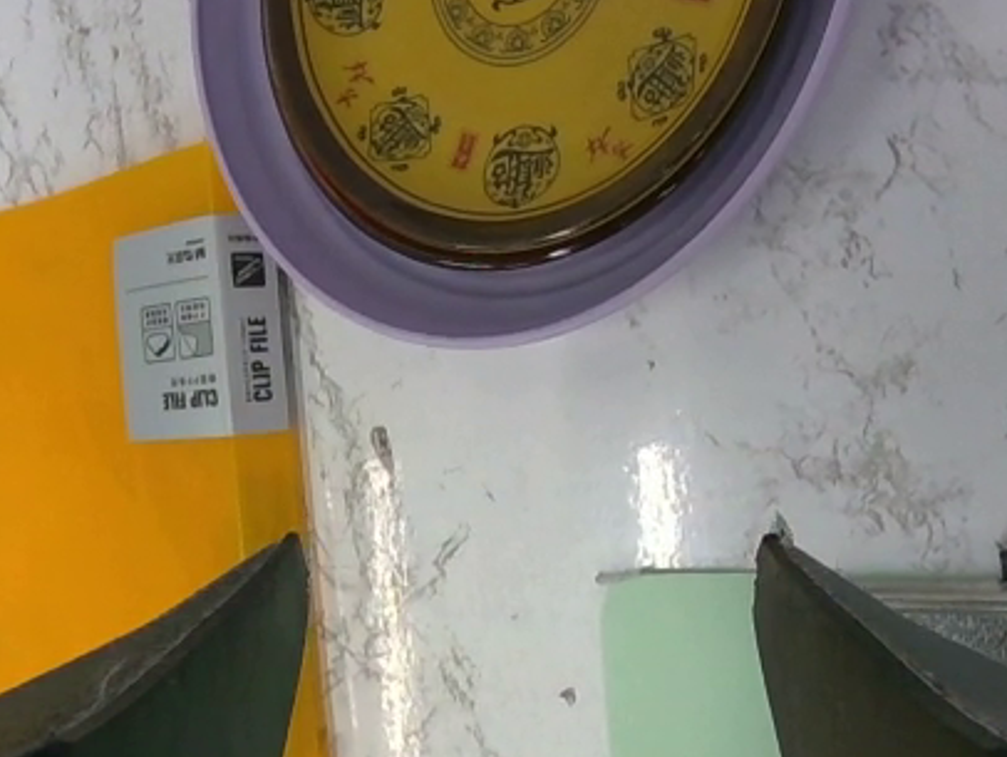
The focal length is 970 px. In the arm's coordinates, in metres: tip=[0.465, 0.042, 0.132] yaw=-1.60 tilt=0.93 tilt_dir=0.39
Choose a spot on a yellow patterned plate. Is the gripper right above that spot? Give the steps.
Yellow patterned plate: at (514, 31)
Where the gripper would land: (745, 492)
Error right in the picture ≈ -0.056 m
Error up in the picture ≈ 0.121 m
Picture right, in the arm's axes = (cos(yaw), sin(yaw)) = (cos(-1.60), sin(-1.60)) = (-0.029, -1.000)
Picture up, in the arm's axes = (-sin(yaw), cos(yaw)) = (1.000, -0.029)
Move = error right × picture right + error up × picture up = -0.056 × (-0.029, -1.000) + 0.121 × (1.000, -0.029) = (0.123, 0.052) m
Goal = tip + move = (0.465, 0.042) + (0.123, 0.052) = (0.588, 0.094) m
Distance to move = √(0.123² + 0.052²) = 0.134 m
Lined up (within 0.02 m)? 0.134 ≥ 0.02, so no
